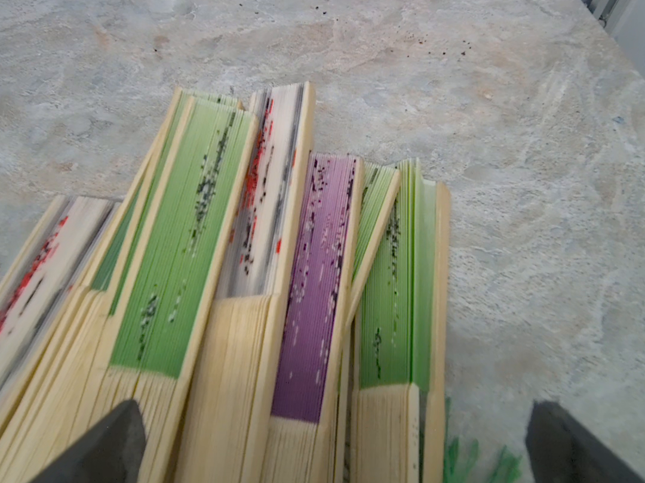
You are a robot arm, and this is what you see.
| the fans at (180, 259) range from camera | 150 millimeters. |
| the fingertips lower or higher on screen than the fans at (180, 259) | Lower. |
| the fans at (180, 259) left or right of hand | Left. |
